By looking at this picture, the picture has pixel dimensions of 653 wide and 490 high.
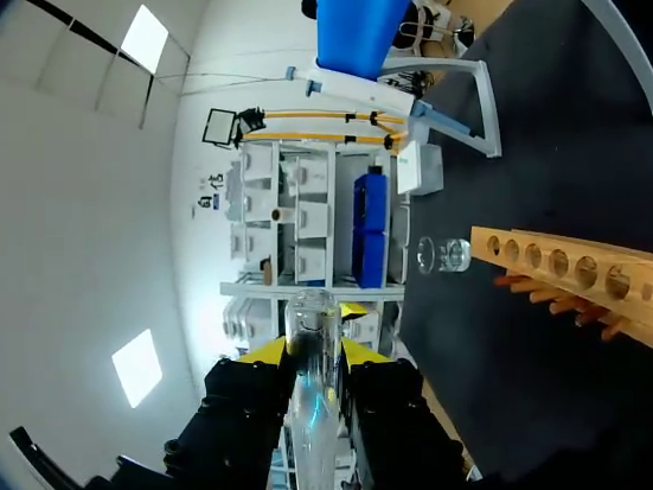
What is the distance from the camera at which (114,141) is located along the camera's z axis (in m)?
1.32

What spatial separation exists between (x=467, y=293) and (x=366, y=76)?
0.37m

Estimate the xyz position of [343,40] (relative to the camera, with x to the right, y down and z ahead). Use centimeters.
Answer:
(1.8, -18.9, 17.5)

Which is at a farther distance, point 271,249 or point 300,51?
point 300,51

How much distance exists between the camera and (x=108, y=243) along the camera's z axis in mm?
1399

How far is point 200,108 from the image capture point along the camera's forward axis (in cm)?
217.5

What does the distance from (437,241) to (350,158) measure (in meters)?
2.06

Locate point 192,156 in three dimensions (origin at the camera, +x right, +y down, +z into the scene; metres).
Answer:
(-1.398, -0.945, 2.245)

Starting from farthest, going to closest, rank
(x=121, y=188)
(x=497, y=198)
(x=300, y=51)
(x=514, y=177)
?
(x=300, y=51), (x=121, y=188), (x=497, y=198), (x=514, y=177)

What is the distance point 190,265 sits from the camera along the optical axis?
2.40 meters

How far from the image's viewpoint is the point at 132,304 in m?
1.68

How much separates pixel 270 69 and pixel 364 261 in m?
2.18

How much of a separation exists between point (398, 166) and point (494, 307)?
0.41 metres

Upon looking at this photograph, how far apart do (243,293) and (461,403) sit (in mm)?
1787

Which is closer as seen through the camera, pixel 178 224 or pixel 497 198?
pixel 497 198

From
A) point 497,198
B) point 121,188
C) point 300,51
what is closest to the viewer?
point 497,198

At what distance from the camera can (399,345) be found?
6.584 ft

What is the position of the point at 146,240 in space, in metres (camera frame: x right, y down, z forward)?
(-1.703, -0.052, 1.927)

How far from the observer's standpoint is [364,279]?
1833 millimetres

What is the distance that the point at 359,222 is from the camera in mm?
2184

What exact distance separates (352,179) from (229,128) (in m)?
1.23

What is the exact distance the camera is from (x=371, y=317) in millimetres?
1860

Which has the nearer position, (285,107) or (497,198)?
(497,198)
